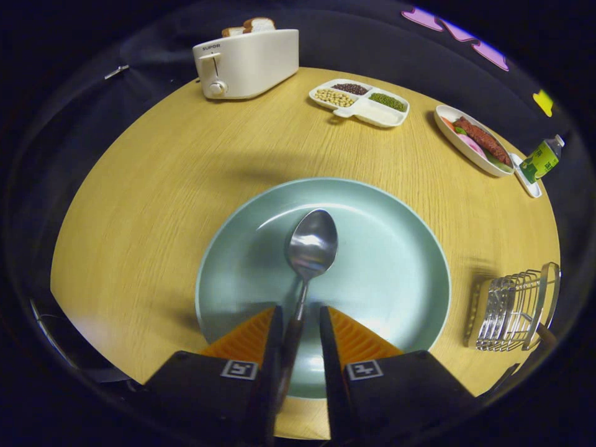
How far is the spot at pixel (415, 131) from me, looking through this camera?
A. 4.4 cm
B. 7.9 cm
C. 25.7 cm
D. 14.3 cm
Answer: C
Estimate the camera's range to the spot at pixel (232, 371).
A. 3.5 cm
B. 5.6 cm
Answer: B
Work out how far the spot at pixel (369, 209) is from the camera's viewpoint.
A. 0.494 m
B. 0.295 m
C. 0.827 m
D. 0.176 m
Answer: D
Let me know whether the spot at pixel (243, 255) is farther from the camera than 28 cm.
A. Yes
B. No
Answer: B
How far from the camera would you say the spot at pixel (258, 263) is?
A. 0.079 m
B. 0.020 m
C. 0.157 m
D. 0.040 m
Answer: C
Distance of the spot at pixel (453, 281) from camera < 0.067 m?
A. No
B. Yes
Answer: A
